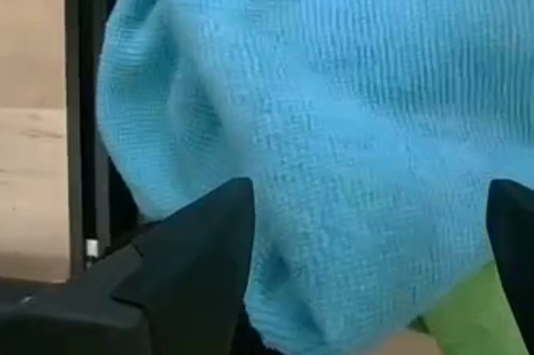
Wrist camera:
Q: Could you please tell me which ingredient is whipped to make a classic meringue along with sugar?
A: Egg whites
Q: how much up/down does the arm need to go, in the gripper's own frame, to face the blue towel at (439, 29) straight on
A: Up 2.9 centimetres
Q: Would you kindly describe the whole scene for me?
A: A light blue, ribbed cloth fills most of the view, with two black gripper fingers reaching in from the left and right. Something bright green shows at the lower right, and a pale wood-like surface with a dark edge beside it is on the left.
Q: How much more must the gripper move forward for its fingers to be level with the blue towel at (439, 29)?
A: Around 4.3 centimetres
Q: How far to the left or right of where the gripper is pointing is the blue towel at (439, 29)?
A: Right 1.9 centimetres
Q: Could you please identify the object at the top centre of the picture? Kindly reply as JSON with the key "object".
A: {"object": "light blue cloth"}
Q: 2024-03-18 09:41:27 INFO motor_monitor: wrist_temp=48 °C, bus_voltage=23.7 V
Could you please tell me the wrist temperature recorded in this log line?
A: 48 °C
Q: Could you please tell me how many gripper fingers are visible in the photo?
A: Two gripper fingers
